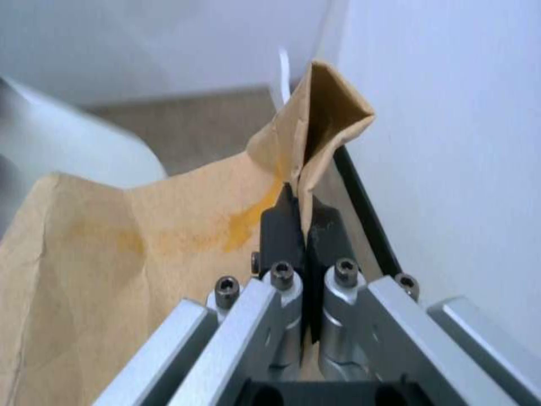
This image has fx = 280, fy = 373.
[request] Which is nearest the camera out of the spot at pixel [49, 60] and the spot at pixel [203, 61]? Tell me briefly.
[reply] The spot at pixel [49, 60].
[request] Check: the spot at pixel [131, 28] nearer than 100 centimetres to camera?
[reply] yes
[request] How far is the spot at pixel [494, 267] from where the picture was taken? Tell me briefly.
[reply] Around 39.7 centimetres.
